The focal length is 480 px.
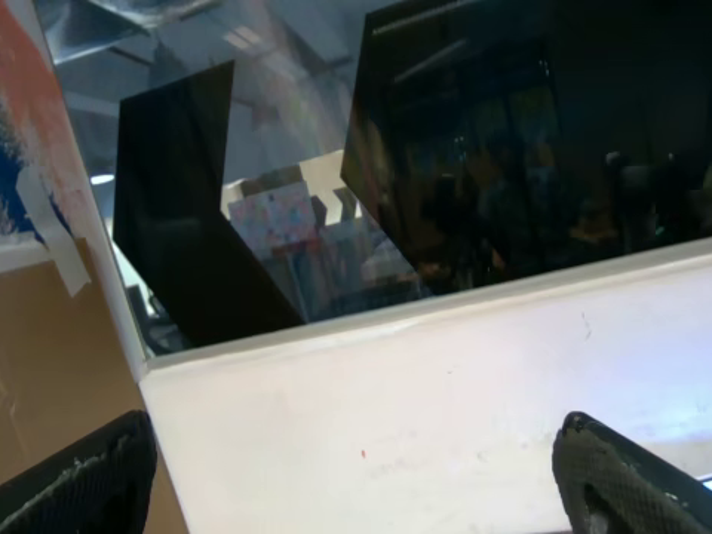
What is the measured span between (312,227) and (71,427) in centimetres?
44.9

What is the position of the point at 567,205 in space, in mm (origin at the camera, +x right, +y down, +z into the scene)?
(303, -89, 694)

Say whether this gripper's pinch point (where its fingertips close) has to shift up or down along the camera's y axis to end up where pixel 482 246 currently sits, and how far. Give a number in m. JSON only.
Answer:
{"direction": "up", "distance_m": 0.064}

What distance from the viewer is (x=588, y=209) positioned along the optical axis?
69.1 centimetres

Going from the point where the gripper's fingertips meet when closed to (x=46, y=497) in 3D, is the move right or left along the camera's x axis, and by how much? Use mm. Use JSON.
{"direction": "left", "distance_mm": 40}

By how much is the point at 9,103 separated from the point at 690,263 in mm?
982

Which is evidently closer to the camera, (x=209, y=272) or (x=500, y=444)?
(x=500, y=444)

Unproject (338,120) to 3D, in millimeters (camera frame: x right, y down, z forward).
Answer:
(-26, -222, 732)

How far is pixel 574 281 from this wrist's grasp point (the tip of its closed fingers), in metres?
0.659

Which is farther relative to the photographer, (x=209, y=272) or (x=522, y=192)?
(x=209, y=272)

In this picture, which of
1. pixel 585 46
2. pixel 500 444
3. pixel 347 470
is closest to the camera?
pixel 585 46

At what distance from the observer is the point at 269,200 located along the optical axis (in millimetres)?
774

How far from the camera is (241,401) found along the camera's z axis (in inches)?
31.22

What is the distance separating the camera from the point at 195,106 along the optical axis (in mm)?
769

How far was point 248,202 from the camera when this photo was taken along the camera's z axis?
781 mm

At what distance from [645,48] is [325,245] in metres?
0.524

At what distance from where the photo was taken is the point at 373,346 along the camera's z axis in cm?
73.5

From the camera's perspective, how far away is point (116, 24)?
769 mm

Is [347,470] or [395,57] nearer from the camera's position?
[395,57]

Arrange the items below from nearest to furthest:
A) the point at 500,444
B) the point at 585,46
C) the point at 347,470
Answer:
the point at 585,46, the point at 500,444, the point at 347,470

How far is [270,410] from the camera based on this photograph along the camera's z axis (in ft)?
2.575

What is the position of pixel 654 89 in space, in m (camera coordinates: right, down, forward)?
(0.404, -0.240, 0.651)

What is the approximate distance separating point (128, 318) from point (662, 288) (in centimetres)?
83.0

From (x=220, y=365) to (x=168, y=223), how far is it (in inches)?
10.08

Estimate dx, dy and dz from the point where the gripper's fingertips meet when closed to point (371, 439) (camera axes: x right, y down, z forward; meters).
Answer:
(0.026, 0.239, 0.664)

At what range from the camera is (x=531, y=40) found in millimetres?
668

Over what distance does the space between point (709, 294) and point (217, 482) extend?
2.655 feet
